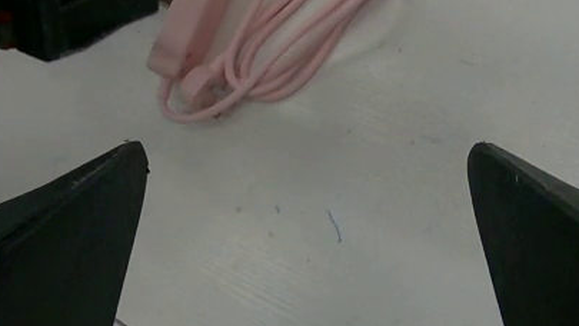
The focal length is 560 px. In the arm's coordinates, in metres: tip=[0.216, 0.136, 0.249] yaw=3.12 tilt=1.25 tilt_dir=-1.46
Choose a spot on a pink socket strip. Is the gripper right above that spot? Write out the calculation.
Pink socket strip: at (196, 10)
Going straight down, the gripper lands at: (445, 236)
Error right in the picture ≈ -0.168 m
Error up in the picture ≈ 0.167 m
Picture right, in the arm's axes = (cos(yaw), sin(yaw)) = (cos(3.12), sin(3.12)) = (-1.000, 0.022)
Picture up, in the arm's axes = (-sin(yaw), cos(yaw)) = (-0.022, -1.000)
Move = error right · picture right + error up · picture up = -0.168 · (-1.000, 0.022) + 0.167 · (-0.022, -1.000) = (0.164, -0.171) m
New position = tip + move = (0.216, 0.136) + (0.164, -0.171) = (0.380, -0.035) m
Length of the move = √(0.164² + (-0.171)²) = 0.237 m
Lined up (within 0.02 m)? 0.237 ≥ 0.02, so no
